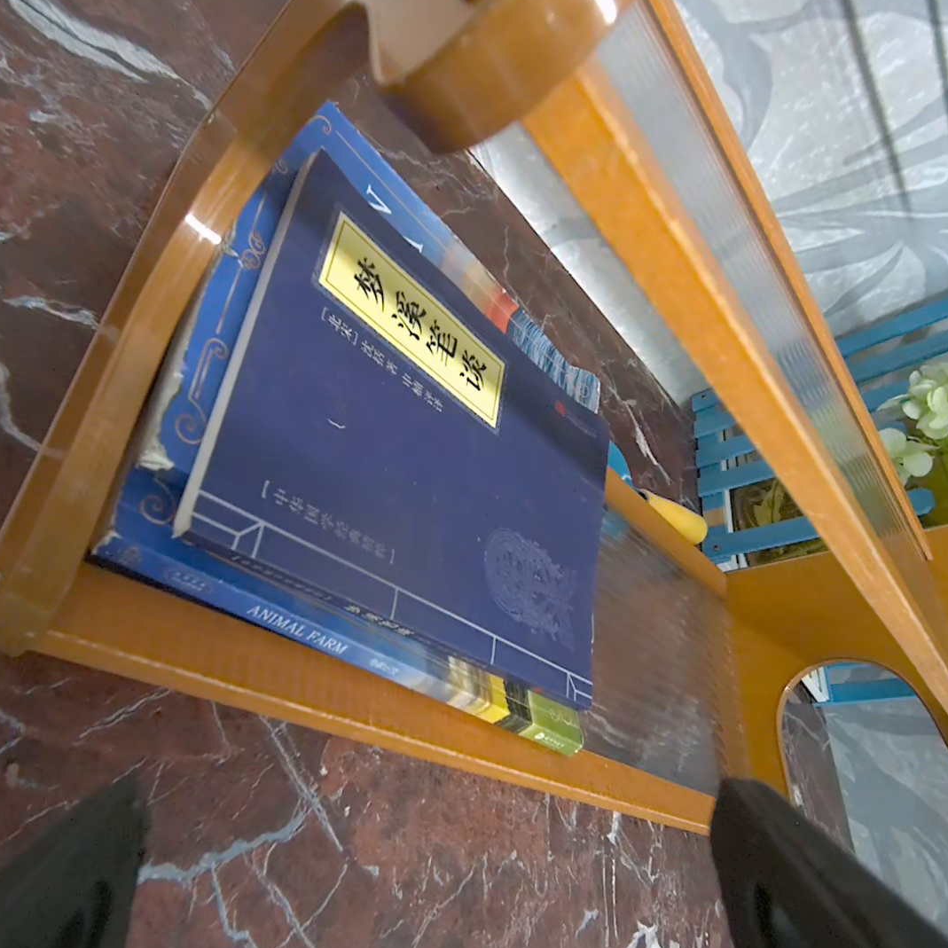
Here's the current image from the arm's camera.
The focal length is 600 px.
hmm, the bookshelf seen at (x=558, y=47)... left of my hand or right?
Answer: right
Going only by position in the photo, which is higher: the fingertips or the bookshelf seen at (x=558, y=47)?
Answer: the bookshelf seen at (x=558, y=47)
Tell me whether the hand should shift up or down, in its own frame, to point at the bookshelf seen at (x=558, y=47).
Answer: up
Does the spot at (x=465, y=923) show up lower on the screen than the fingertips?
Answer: yes
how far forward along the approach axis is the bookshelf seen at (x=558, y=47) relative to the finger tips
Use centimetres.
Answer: approximately 1.4 centimetres
